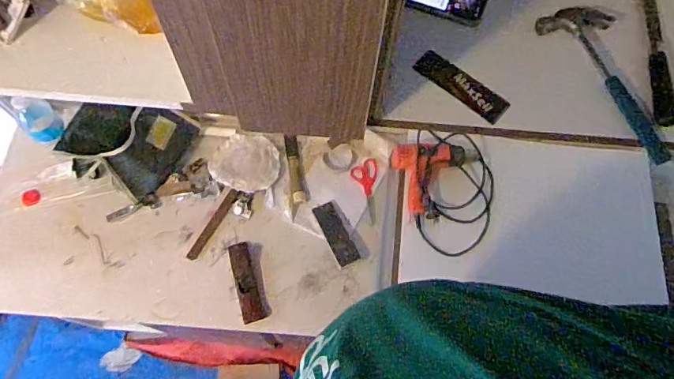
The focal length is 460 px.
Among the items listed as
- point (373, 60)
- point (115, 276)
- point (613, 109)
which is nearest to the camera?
point (373, 60)

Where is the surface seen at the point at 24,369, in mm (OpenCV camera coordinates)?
(-1266, 730, 1879)

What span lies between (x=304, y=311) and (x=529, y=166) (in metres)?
0.664

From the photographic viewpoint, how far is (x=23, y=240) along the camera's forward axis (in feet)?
3.759

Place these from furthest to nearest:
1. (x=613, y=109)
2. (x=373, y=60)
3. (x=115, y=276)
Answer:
(x=115, y=276)
(x=613, y=109)
(x=373, y=60)

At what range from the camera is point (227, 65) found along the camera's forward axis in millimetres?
494

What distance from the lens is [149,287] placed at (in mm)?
1132

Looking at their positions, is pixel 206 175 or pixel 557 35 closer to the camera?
pixel 557 35

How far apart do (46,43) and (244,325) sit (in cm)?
72.4

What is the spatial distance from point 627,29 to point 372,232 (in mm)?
701

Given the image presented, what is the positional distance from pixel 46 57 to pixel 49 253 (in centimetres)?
69.3

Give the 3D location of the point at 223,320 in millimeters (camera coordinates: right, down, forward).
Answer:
(-270, 311, 1106)

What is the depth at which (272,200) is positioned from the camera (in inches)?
47.49

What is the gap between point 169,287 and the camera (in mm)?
1126

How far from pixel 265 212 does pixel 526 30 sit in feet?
2.470

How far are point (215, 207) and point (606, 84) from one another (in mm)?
903

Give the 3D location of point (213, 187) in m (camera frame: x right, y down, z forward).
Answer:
(-0.323, -0.005, 1.213)

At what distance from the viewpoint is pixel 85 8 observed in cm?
61.8

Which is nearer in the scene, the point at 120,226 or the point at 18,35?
the point at 18,35

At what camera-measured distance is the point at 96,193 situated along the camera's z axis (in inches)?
46.12

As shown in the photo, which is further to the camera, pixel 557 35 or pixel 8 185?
pixel 8 185

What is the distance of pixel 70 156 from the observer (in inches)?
45.46

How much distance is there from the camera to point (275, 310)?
111.7 centimetres
